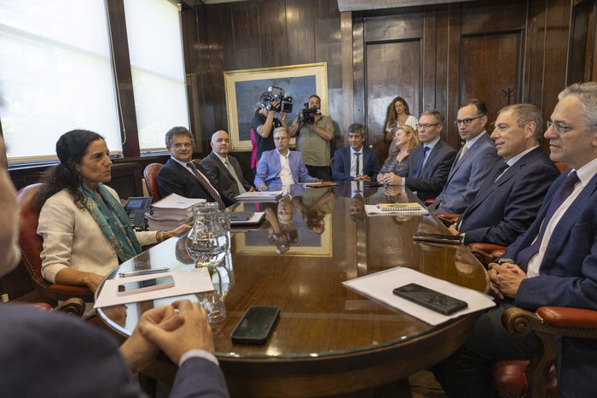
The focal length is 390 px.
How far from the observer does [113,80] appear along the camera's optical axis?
3789 millimetres

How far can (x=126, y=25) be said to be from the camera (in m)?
3.96

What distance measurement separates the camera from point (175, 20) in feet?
16.5

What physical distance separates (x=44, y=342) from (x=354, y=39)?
5.50m

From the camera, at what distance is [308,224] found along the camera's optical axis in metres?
1.76

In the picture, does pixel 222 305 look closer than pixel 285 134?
Yes

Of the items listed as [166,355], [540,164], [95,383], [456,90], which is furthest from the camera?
[456,90]

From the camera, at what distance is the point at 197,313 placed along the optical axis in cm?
75

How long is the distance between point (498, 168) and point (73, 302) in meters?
2.27

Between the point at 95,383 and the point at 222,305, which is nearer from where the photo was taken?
the point at 95,383

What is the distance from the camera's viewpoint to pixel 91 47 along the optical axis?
3.52m

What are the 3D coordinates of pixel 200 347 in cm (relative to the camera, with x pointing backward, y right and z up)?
(-68, -17, -26)

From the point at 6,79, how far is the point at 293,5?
13.0ft

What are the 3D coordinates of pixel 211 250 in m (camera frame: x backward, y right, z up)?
(-1.20, -0.27, -0.16)

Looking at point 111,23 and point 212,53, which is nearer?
point 111,23

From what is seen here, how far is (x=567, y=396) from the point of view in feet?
3.44

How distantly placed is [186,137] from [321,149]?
262 centimetres

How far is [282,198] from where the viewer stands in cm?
258

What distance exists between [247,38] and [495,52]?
343 cm

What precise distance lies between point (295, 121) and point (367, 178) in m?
1.99

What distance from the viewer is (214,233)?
1.20 m

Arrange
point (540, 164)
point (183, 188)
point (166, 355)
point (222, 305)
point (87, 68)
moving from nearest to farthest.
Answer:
1. point (166, 355)
2. point (222, 305)
3. point (540, 164)
4. point (183, 188)
5. point (87, 68)

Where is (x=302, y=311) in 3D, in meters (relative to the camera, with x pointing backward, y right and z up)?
(-0.87, 0.01, -0.25)
